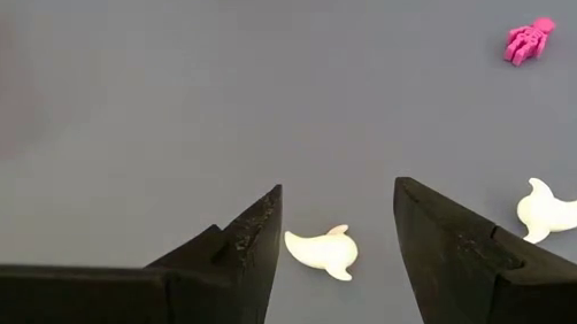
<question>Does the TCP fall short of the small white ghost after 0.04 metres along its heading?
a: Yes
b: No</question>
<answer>b</answer>
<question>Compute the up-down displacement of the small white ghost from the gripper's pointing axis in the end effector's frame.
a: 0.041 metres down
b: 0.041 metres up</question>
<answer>a</answer>
